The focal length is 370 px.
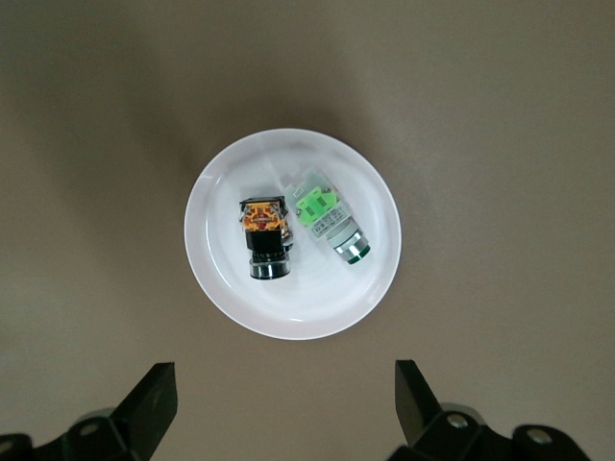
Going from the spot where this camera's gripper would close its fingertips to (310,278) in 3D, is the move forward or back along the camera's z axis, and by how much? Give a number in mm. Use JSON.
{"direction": "forward", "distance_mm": 169}

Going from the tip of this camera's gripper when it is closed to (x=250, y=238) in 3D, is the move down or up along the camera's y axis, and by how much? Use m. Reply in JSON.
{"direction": "up", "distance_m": 0.054}

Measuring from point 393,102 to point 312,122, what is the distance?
66 mm

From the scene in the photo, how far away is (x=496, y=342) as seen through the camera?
1.092ft

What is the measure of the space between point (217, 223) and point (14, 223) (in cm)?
20.5

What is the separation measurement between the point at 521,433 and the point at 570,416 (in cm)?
33.2

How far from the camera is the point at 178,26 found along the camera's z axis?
294 mm

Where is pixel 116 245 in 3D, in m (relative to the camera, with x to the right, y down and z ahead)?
(-0.183, 0.013, 0.350)

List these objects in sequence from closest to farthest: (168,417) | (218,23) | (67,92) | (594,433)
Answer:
(168,417)
(218,23)
(67,92)
(594,433)

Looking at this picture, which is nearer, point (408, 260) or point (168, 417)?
point (168, 417)

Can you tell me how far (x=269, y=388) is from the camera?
373 millimetres

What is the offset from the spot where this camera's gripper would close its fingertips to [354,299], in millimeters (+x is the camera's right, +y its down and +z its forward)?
(50, 0, 166)

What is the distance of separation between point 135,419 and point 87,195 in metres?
0.286

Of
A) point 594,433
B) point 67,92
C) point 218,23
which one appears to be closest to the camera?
point 218,23

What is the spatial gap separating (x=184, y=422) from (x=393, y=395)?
0.224 meters

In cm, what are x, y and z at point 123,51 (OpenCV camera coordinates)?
(-15.3, -14.9, 30.3)

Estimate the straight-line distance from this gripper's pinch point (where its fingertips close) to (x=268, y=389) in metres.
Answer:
0.233

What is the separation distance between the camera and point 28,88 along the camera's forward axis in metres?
0.320

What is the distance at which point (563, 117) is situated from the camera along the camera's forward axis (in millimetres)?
280

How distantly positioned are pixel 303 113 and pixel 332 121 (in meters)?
0.024

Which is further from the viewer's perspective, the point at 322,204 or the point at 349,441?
the point at 349,441

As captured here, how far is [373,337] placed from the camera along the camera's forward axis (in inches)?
13.60

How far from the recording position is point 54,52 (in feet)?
1.017

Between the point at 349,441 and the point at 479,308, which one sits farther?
the point at 349,441

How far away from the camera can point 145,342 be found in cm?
37.5

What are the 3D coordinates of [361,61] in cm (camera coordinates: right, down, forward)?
(4.0, -13.2, 28.6)

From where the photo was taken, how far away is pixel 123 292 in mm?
363
